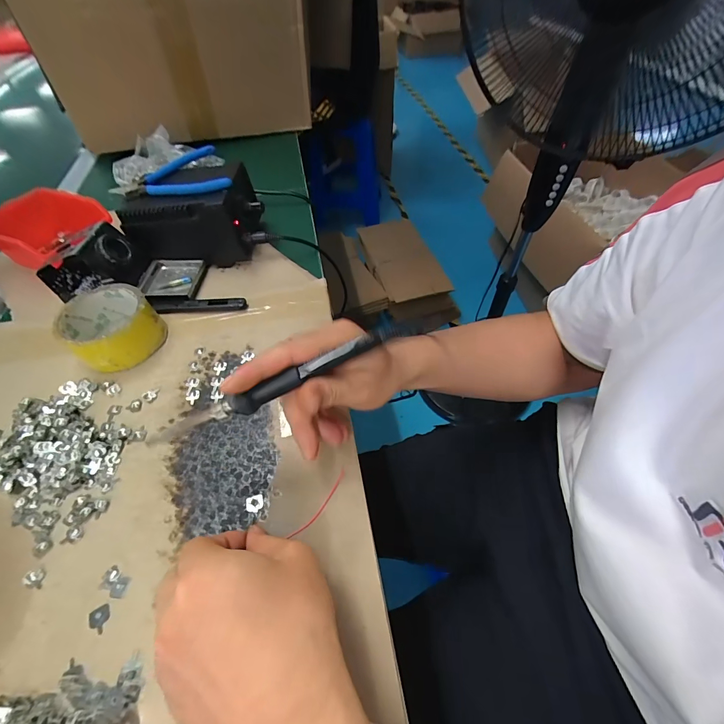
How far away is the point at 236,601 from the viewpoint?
0.170 metres

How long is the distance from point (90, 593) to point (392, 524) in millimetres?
308

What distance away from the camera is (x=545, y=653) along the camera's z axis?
1.123 feet

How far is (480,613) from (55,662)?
0.371 m

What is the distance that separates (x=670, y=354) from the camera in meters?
0.231

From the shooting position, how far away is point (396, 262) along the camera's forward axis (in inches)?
54.01

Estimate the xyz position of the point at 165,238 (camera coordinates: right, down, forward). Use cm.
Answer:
(-24.7, -15.4, 43.6)

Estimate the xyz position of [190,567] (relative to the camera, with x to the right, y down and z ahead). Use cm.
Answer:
(-8.9, 10.7, 18.1)

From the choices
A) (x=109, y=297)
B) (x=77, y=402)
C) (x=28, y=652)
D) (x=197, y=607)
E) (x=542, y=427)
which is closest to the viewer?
(x=197, y=607)

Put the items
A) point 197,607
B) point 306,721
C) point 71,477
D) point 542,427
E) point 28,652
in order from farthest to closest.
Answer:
point 542,427 → point 71,477 → point 28,652 → point 197,607 → point 306,721

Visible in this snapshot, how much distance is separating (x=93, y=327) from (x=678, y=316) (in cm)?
53.5

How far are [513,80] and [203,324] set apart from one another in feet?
4.899

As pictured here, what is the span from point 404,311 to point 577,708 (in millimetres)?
1129

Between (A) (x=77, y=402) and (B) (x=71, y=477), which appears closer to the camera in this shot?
(B) (x=71, y=477)

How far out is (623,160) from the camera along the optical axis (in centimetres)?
50.8

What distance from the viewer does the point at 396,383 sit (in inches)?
11.46

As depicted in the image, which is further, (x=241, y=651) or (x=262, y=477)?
(x=262, y=477)

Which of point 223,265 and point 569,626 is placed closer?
point 569,626

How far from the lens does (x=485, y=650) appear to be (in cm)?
36.1

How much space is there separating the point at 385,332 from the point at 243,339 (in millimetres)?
1048

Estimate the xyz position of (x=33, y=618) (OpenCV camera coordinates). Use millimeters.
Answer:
(-230, 179, 243)

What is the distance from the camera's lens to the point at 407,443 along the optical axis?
0.542 metres

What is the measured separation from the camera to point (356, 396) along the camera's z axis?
26.0cm
